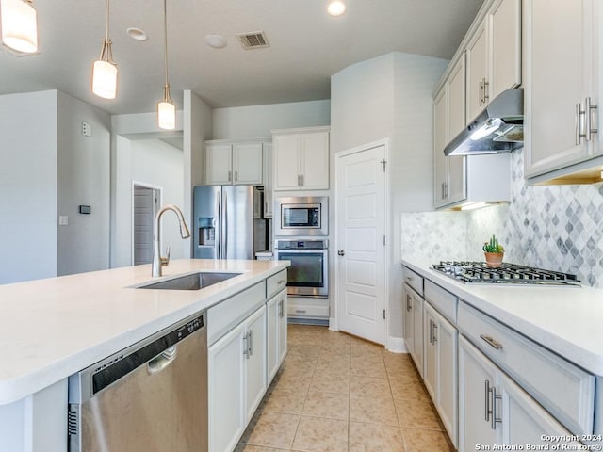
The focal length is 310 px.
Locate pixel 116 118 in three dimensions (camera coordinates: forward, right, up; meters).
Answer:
(4.98, -2.95, 1.72)

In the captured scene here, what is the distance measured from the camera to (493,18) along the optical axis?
1810mm

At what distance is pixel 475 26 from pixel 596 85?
1.32m

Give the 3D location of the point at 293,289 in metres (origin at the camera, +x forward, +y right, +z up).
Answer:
(3.88, -0.10, -0.79)

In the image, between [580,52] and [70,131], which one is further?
[70,131]

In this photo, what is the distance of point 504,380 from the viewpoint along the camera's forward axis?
42.2 inches

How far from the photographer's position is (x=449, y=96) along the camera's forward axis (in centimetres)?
255

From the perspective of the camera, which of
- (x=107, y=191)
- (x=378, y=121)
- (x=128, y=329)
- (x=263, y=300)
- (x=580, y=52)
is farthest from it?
(x=107, y=191)

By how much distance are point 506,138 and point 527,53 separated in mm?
525

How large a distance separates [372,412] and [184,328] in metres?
1.52

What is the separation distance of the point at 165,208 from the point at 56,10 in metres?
2.23

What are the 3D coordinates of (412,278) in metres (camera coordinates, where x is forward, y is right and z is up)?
(2.60, 0.92, -0.44)

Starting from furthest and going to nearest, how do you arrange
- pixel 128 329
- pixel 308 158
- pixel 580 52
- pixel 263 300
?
1. pixel 308 158
2. pixel 263 300
3. pixel 580 52
4. pixel 128 329

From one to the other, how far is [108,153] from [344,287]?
4.20 m

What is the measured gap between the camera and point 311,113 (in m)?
4.50

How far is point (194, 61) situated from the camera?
3.39 metres

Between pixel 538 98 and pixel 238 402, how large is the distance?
1.98 meters

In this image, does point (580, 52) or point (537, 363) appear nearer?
point (537, 363)

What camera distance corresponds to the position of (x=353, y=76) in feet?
11.3

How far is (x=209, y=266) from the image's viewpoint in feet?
7.58

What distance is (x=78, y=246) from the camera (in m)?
4.39

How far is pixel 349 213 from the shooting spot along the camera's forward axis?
351 cm
